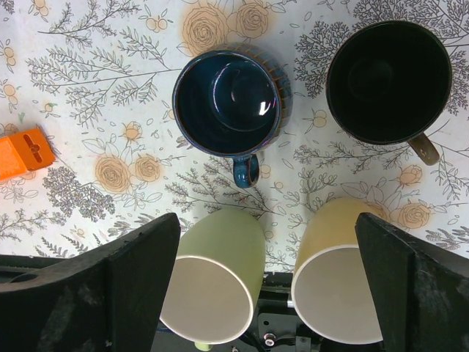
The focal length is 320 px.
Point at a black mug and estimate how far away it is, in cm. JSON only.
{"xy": [390, 70], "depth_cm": 24.4}
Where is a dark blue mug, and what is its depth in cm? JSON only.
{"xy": [232, 91], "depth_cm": 27.3}
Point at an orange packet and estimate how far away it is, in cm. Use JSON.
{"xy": [16, 154], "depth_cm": 30.0}
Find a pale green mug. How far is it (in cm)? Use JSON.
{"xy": [215, 284], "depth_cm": 28.2}
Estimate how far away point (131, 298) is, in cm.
9.8
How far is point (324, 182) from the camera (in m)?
0.292
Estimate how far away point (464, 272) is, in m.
0.076
